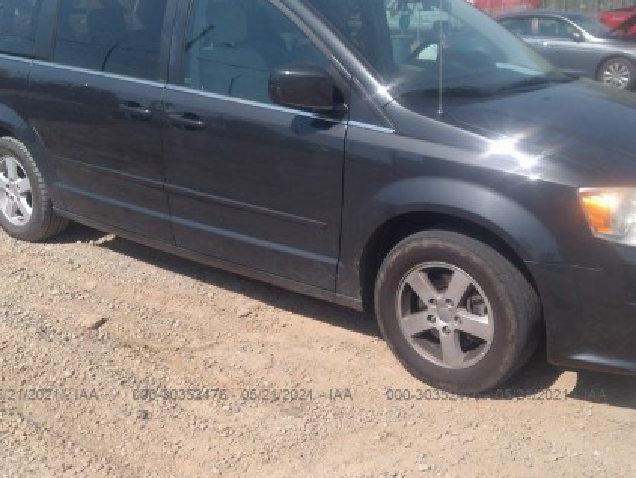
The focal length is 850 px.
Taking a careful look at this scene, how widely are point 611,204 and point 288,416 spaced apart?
5.31 feet

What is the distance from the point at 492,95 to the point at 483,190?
746mm

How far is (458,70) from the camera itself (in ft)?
14.0

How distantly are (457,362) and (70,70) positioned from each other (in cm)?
297

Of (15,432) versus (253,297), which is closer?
(15,432)

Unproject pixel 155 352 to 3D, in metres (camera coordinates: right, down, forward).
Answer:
(-0.81, 0.56, 4.36)

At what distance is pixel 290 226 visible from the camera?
13.8 feet

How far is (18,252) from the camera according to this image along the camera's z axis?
5.85 m

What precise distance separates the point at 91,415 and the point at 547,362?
201 cm

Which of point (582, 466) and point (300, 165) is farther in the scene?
point (300, 165)

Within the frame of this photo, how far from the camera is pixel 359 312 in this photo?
473 cm

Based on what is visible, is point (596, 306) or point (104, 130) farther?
point (104, 130)

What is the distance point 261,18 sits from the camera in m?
4.29

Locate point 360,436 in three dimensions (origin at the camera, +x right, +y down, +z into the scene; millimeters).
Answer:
(179, 814, 3540)

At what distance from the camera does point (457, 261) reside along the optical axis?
361 centimetres

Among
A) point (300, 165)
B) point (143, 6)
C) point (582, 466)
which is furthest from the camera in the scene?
point (143, 6)

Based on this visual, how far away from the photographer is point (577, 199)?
3326mm

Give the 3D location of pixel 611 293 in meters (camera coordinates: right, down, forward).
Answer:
(1.16, 0.22, 3.31)

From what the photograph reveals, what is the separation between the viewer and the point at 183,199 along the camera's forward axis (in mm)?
4650

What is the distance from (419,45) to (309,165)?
2.88 feet

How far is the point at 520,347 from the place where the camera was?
3.53 metres

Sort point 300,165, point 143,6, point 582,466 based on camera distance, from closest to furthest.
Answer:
point 582,466 < point 300,165 < point 143,6

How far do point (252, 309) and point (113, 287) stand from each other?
96 centimetres
